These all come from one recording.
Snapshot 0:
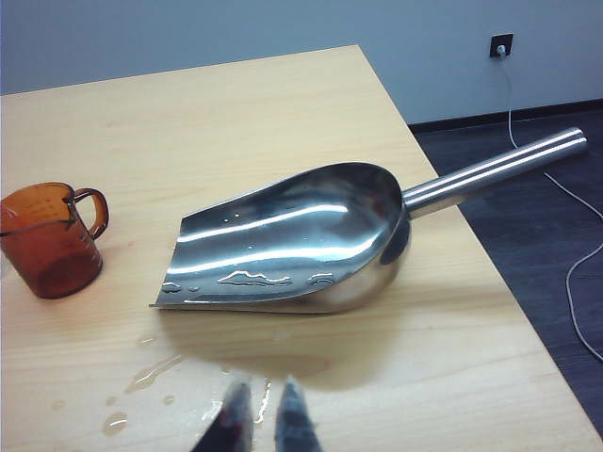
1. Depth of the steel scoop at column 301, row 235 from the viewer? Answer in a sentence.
The photo places the steel scoop at column 301, row 235 at a depth of 292 millimeters.
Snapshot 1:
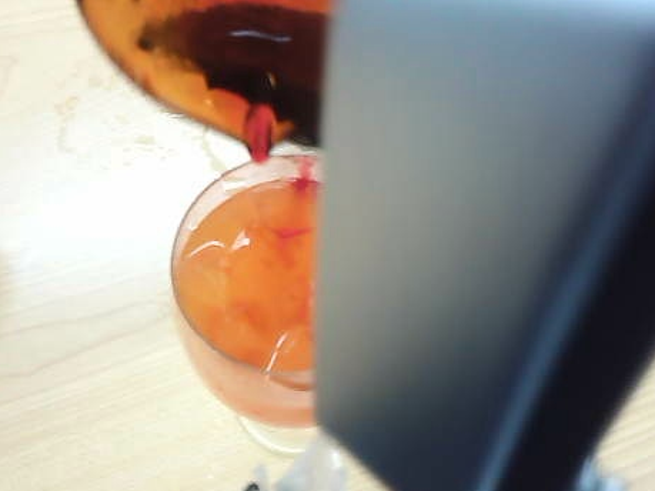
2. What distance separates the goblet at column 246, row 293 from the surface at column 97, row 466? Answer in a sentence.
distance from the goblet at column 246, row 293 to the surface at column 97, row 466 is roughly 208 millimeters
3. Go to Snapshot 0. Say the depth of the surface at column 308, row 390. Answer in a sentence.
In camera coordinates, the surface at column 308, row 390 has a depth of 220 millimeters.
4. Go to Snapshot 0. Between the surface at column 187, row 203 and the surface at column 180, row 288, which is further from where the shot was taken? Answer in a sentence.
As for the surface at column 180, row 288 and the surface at column 187, row 203, the farther away is the surface at column 187, row 203.
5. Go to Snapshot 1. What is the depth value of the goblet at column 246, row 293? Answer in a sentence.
The range from the camera to the goblet at column 246, row 293 is 186 millimeters.
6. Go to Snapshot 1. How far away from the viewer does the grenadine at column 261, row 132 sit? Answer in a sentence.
Relative to the camera, the grenadine at column 261, row 132 sits at a depth of 128 millimeters.
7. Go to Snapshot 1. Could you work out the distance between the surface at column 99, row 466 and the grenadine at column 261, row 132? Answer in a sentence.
The distance from the surface at column 99, row 466 to the grenadine at column 261, row 132 is 274 millimeters.
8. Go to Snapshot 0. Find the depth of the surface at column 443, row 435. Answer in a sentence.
Seen from the camera, the surface at column 443, row 435 lies at a depth of 195 millimeters.
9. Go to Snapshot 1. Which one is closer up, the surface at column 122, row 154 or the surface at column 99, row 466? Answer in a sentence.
Comparing the surface at column 122, row 154 with the surface at column 99, row 466, the nearer to the camera is the surface at column 99, row 466.
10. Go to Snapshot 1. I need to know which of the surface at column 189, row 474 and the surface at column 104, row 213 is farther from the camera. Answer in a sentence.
Out of the surface at column 189, row 474 and the surface at column 104, row 213, the one further from the camera is the surface at column 104, row 213.
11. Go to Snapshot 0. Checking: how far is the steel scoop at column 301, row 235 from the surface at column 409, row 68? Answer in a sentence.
Going straight from the steel scoop at column 301, row 235 to the surface at column 409, row 68 covers 1750 millimeters.
